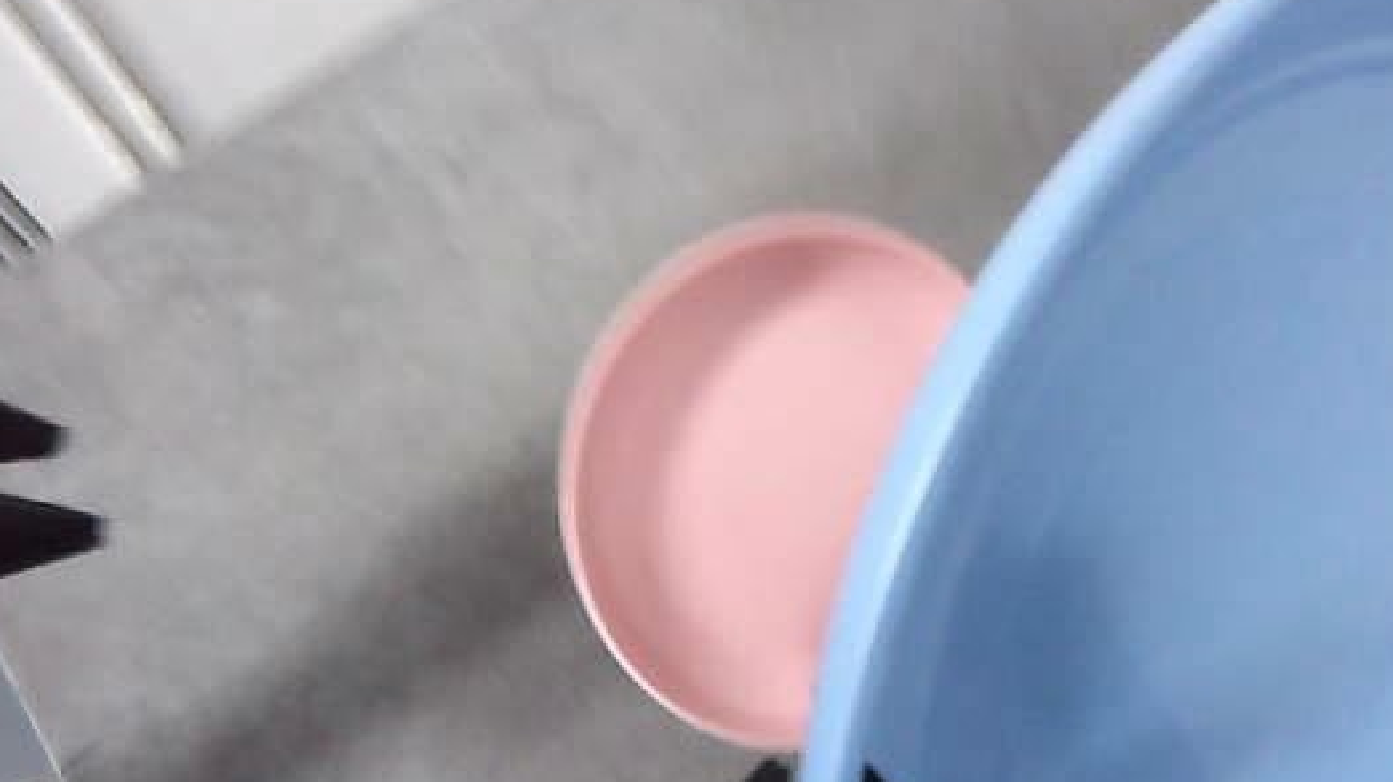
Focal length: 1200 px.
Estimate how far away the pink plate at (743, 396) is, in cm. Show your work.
True size ≈ 18.5 cm
Opposite edges: (643, 685), (817, 214)
Size in the image = √((817 − 643)² + (685 − 214)²) = 502 px
Distance = focal length × true size / size in the image = 1200 × 18.5 / 502 = 44.2 cm
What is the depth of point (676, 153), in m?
0.679
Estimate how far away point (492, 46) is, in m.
0.747
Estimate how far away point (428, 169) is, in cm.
70.4
